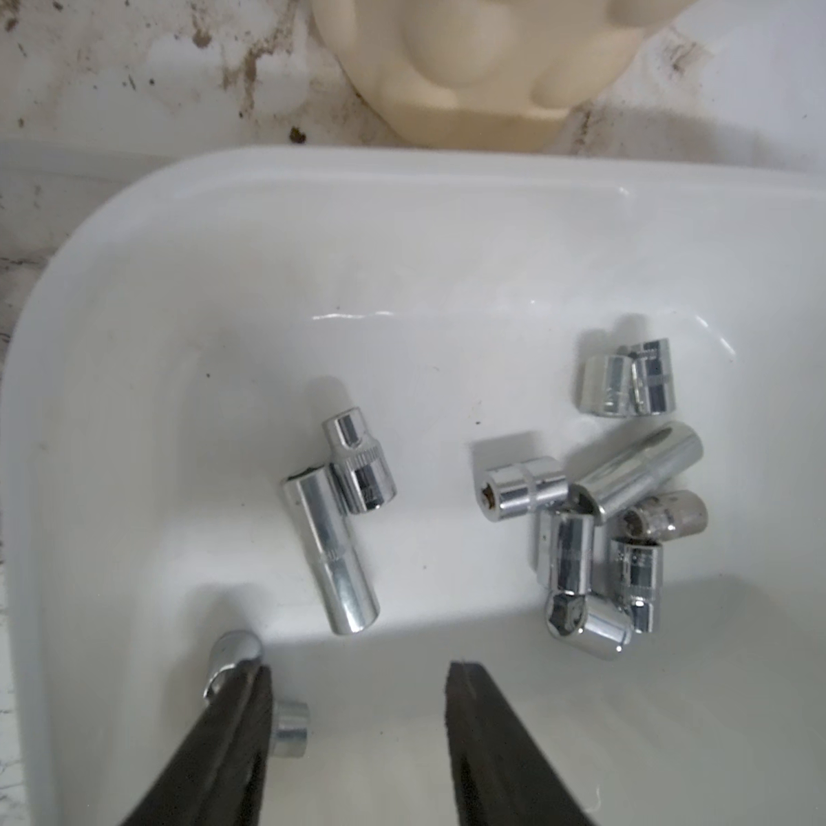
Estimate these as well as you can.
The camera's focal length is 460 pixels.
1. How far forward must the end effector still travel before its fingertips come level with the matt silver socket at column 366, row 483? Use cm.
5.7
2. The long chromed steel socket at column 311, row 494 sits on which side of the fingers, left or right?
left
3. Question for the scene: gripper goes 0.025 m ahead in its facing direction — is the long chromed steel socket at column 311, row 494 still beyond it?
yes
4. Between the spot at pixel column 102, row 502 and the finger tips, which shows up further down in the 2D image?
the finger tips
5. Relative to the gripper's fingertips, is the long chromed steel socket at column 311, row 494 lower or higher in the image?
higher
